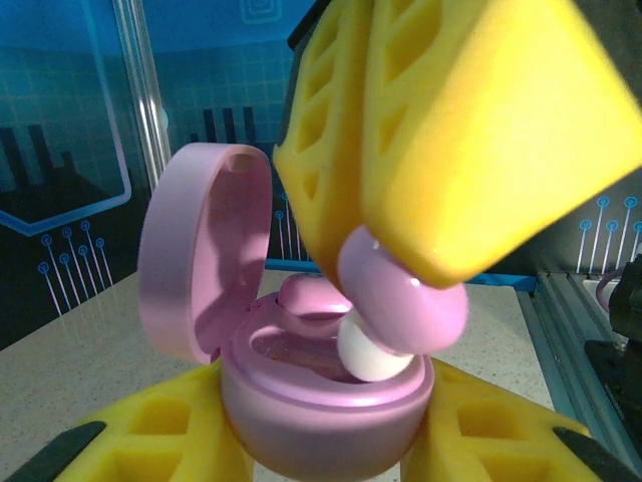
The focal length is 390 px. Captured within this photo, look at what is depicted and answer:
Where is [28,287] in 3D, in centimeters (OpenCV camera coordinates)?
(-43.9, 7.1, 58.0)

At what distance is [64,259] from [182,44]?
0.433m

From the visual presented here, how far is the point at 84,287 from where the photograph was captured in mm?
673

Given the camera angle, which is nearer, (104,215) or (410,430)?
(410,430)

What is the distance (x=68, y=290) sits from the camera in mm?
644

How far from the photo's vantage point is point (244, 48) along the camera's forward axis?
68.7 cm

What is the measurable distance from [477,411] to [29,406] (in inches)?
21.14

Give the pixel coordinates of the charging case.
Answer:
(206, 251)

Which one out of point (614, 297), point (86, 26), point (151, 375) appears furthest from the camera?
point (86, 26)

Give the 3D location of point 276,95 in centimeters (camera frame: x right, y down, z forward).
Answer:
(-8.0, -26.0, 70.1)

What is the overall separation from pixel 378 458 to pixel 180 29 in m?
0.815

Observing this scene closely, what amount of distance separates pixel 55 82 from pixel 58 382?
0.451m

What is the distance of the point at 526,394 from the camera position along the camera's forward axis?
0.408 meters

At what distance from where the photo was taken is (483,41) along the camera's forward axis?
1.69 inches

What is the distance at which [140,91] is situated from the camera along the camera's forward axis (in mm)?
745

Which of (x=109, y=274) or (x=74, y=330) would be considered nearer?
(x=74, y=330)

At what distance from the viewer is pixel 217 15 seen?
0.681 meters

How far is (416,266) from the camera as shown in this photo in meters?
0.048

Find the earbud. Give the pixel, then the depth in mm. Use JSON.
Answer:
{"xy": [406, 296], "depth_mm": 49}
